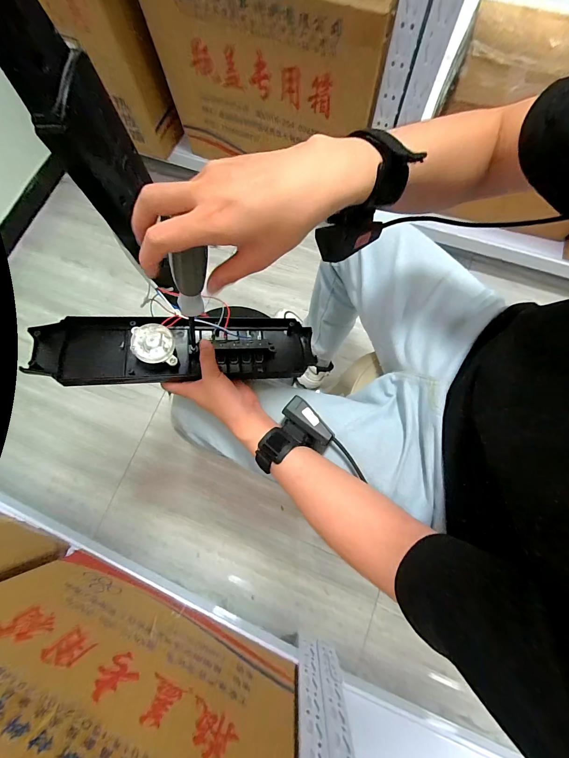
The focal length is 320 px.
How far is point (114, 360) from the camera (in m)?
0.416
